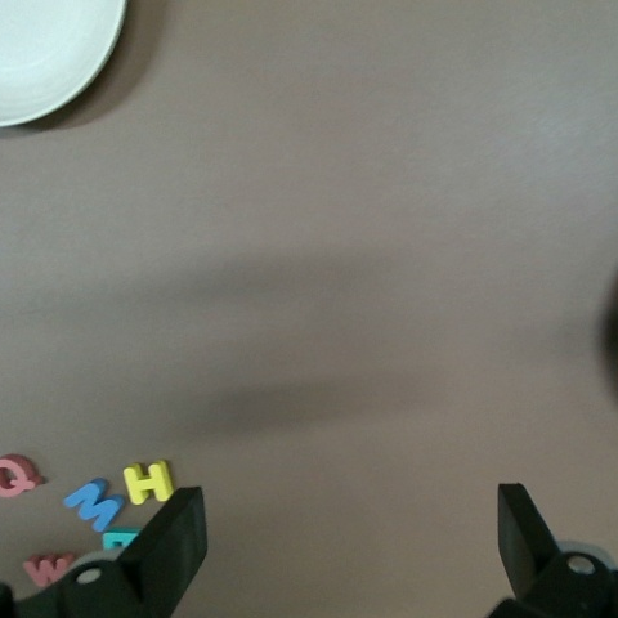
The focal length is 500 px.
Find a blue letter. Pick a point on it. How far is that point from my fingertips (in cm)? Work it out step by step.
Where the fingertips would meet: pixel (352, 492), depth ≈ 16.4 cm
Blue letter: pixel (89, 495), depth ≈ 38.8 cm
Forward = object depth - fingertip depth = 38.8 - 16.4 = 22.4 cm
Right of the fingertips ≈ -22.2 cm
Down from the fingertips ≈ 8.5 cm
Total distance = √(forward² + right² + down²) = √(22.4² + (-22.2)² + 8.5²) = 32.7 cm
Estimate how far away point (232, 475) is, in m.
0.389
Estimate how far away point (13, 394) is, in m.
0.380
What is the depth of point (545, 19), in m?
0.320
